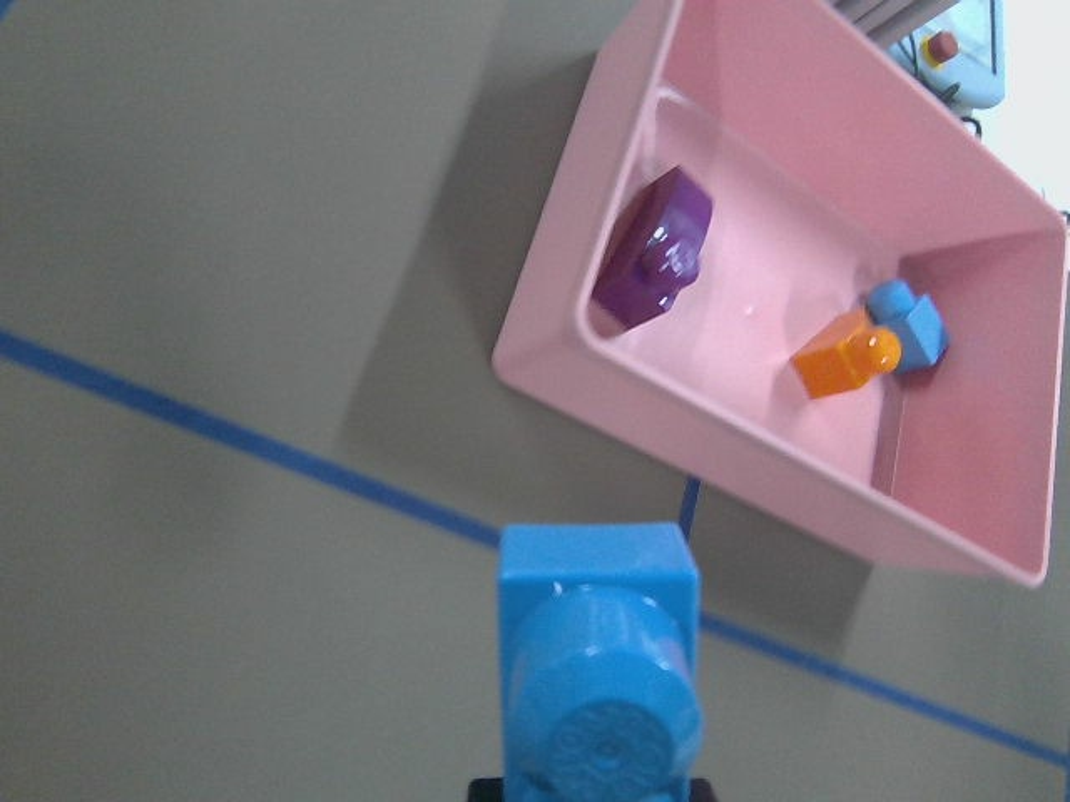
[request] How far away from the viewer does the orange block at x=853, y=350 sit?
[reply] About 47.0 centimetres from the camera.
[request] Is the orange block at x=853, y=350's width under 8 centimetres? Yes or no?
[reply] yes
